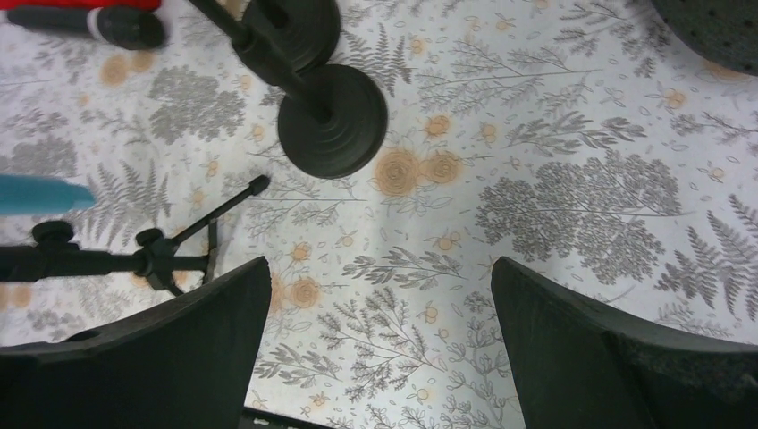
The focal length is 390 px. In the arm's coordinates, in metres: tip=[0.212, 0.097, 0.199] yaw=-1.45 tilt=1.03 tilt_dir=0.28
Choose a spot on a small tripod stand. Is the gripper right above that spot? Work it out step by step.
Small tripod stand: pixel (54, 258)
Spot straight below the gripper: (440, 268)
Offset right in the image ≈ -0.213 m
Offset up in the image ≈ 0.005 m
Image right, in the arm's axes = (cos(yaw), sin(yaw)) = (cos(-1.45), sin(-1.45)) = (0.121, -0.993)
Image up, in the arm's axes = (-sin(yaw), cos(yaw)) = (0.993, 0.121)
Move = offset right × image right + offset up × image up = -0.213 × (0.121, -0.993) + 0.005 × (0.993, 0.121) = (-0.021, 0.212) m
New position = tip + move = (0.212, 0.097) + (-0.021, 0.212) = (0.191, 0.309) m
Distance to move = √((-0.021)² + 0.212²) = 0.213 m
Lined up (within 0.02 m)? 0.213 ≥ 0.02, so no
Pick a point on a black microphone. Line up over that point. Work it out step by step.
Black microphone: pixel (122, 26)
Spot straight below the gripper: (440, 268)
Offset right in the image ≈ -0.319 m
Offset up in the image ≈ 0.251 m
Image right, in the arm's axes = (cos(yaw), sin(yaw)) = (cos(-1.45), sin(-1.45)) = (0.121, -0.993)
Image up, in the arm's axes = (-sin(yaw), cos(yaw)) = (0.993, 0.121)
Move = offset right × image right + offset up × image up = -0.319 × (0.121, -0.993) + 0.251 × (0.993, 0.121) = (0.211, 0.347) m
New position = tip + move = (0.212, 0.097) + (0.211, 0.347) = (0.423, 0.444) m
Distance to move = √(0.211² + 0.347²) = 0.406 m
Already lined up (within 0.02 m)? 0.406 ≥ 0.02, so no
